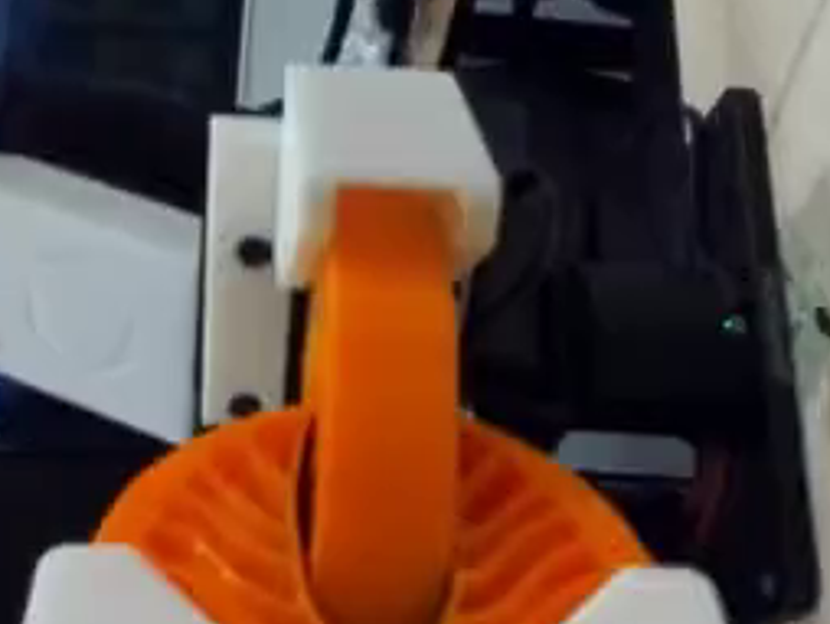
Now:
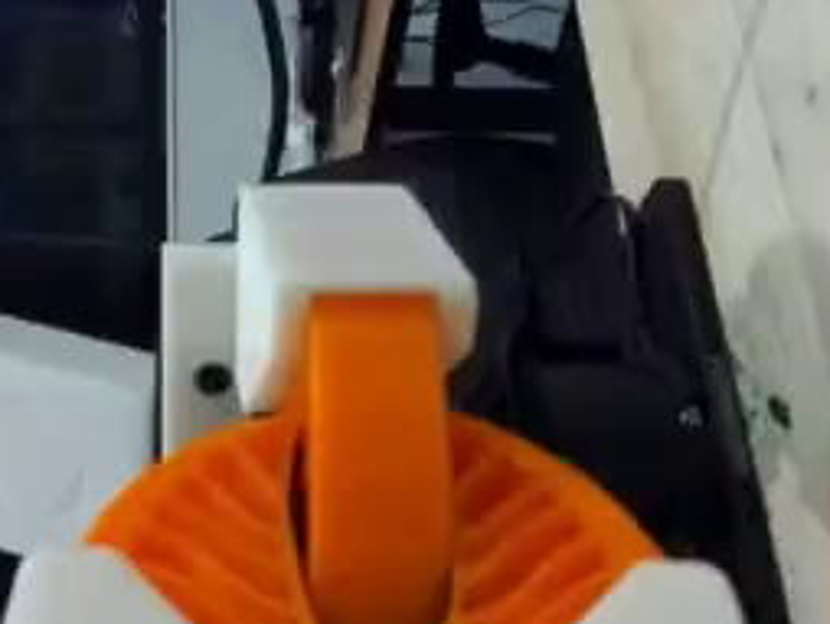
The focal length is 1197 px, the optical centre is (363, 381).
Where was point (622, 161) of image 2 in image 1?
[694, 70]
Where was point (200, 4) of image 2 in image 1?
out of view
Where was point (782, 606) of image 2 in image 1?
[807, 513]
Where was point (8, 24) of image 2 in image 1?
out of view
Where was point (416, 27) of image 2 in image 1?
out of view
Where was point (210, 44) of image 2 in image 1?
out of view
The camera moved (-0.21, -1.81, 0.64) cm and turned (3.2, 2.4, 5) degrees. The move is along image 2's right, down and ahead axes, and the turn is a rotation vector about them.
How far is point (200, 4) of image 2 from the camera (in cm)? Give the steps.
Match in image 1: out of view, so can't triangulate
Depth by eye ≈ 274.3 cm
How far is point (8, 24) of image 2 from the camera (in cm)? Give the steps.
Match in image 1: out of view, so can't triangulate
Depth by eye ≈ 276.4 cm
